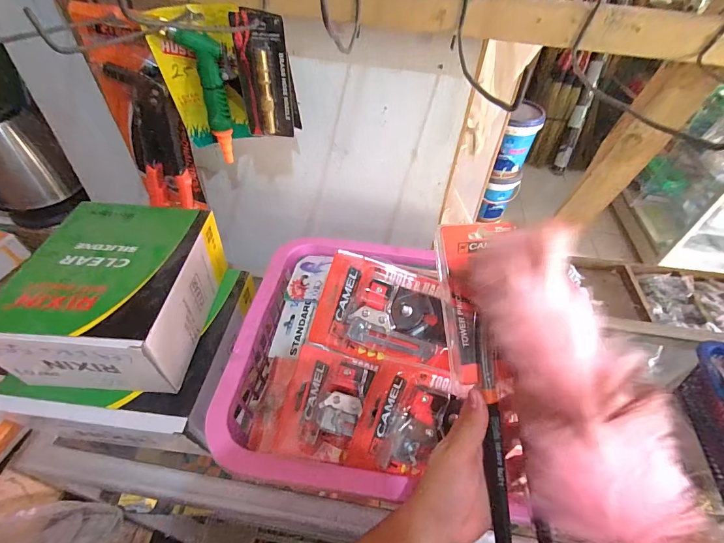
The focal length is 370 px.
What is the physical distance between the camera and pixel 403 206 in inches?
24.18

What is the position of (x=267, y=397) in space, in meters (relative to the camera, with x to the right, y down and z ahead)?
(-0.096, 0.129, 0.372)

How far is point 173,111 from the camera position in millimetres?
508

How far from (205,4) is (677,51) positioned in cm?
51.0

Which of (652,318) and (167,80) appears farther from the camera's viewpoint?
(652,318)

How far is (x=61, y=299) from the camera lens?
33.4 cm

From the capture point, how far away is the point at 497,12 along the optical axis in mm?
374

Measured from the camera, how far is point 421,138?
20.72 inches

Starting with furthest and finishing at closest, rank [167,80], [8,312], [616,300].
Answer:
[616,300] → [167,80] → [8,312]

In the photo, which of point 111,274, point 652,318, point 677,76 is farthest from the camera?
point 652,318

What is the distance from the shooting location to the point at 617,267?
120.0cm

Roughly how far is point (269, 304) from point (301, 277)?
2.51 inches

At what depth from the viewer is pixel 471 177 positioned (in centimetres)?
204.6

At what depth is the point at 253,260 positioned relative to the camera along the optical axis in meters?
0.712

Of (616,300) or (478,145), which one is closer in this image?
(478,145)

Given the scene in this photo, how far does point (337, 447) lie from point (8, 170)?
0.835 m

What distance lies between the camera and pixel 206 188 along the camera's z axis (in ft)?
2.188

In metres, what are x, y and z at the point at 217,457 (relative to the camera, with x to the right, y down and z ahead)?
(-0.133, 0.172, 0.338)

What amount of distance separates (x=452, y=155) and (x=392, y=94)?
122mm

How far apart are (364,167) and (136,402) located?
0.434 meters

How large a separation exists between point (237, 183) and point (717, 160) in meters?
2.560

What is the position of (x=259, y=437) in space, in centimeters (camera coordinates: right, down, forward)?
(-10.0, 16.2, 35.7)

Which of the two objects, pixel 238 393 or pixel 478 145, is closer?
pixel 238 393
